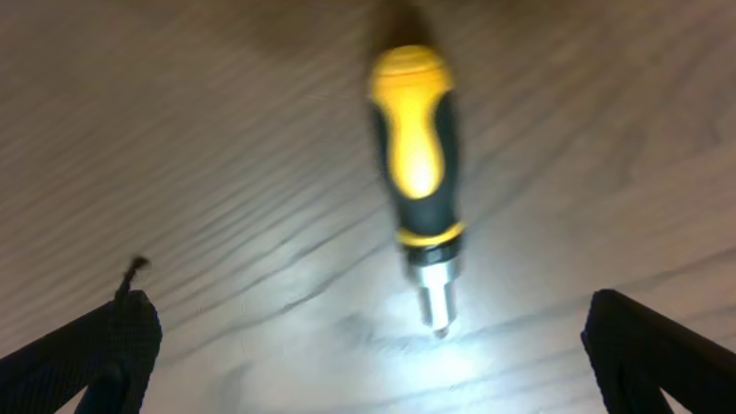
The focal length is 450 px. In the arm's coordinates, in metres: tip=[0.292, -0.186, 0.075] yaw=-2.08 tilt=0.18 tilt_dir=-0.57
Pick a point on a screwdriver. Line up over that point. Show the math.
Screwdriver: pixel (410, 77)
Going straight down, the gripper lands at: (366, 198)
Error right in the image ≈ 0.013 m
Error up in the image ≈ 0.048 m
Image right, in the arm's axes = (cos(yaw), sin(yaw)) = (cos(-2.08), sin(-2.08)) = (-0.487, -0.873)
Image up, in the arm's axes = (-sin(yaw), cos(yaw)) = (0.873, -0.487)
Move = error right × image right + error up × image up = 0.013 × (-0.487, -0.873) + 0.048 × (0.873, -0.487) = (0.036, -0.035) m
New position = tip + move = (0.292, -0.186) + (0.036, -0.035) = (0.328, -0.221) m
Distance to move = √(0.036² + (-0.035)²) = 0.050 m
Already lined up (within 0.02 m)? 0.050 ≥ 0.02, so no
